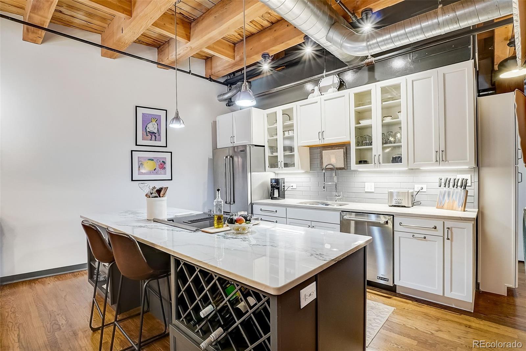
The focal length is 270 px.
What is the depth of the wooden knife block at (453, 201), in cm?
289.8
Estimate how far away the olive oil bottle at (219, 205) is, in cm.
227.7
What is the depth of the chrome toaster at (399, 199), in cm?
315.2
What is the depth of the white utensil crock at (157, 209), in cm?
268.8
